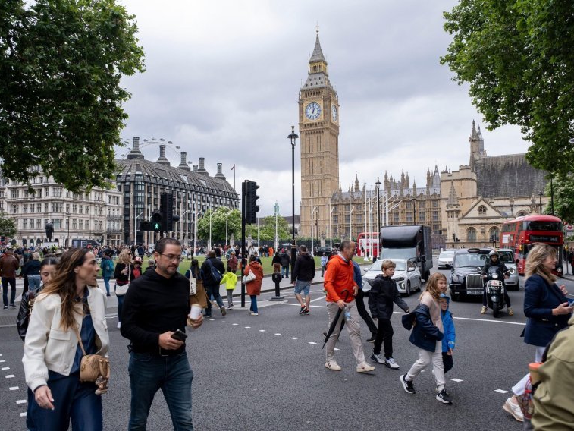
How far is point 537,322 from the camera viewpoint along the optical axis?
498cm

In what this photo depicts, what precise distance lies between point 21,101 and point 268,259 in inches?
1332

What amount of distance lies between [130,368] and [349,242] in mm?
4529

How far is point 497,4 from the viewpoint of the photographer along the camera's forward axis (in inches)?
593

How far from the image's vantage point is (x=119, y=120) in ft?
54.4

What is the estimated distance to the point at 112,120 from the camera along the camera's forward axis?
15504 mm

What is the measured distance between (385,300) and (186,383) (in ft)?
16.0

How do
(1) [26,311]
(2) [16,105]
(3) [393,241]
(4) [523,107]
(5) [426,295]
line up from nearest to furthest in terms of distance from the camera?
(1) [26,311] → (5) [426,295] → (2) [16,105] → (4) [523,107] → (3) [393,241]

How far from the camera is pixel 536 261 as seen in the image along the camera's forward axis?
16.1 feet

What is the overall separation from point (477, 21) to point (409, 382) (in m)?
18.5

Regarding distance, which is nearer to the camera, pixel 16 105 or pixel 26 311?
pixel 26 311

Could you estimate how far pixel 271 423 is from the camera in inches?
200

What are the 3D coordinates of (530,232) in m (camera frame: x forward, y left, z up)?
(27.61, -15.14, -1.06)

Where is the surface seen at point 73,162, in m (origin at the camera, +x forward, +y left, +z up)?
(14.73, 7.04, 1.74)

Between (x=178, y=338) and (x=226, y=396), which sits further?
(x=226, y=396)

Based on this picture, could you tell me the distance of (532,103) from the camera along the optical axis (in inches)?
655

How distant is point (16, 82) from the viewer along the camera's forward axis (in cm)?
1403

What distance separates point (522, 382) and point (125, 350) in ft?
23.1

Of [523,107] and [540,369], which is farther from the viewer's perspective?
[523,107]

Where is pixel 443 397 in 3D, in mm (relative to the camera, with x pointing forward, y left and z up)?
(5694, -2013, -2329)

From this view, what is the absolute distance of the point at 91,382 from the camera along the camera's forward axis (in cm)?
325

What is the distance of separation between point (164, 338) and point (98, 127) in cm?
1373

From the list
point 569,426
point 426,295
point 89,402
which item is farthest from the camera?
point 426,295
